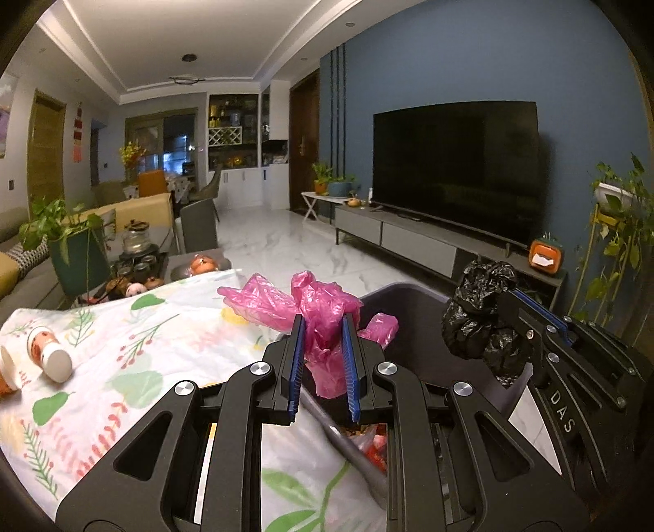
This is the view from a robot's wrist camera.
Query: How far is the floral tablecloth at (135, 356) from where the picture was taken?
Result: 9.1in or so.
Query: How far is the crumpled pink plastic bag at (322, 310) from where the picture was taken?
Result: 4.7in or so.
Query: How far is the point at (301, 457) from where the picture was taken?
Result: 6.3in or so.
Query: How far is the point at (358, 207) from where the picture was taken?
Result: 87.5in or so.
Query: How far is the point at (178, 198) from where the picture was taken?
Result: 109.6in or so.
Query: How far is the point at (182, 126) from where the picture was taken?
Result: 143.8in or so.
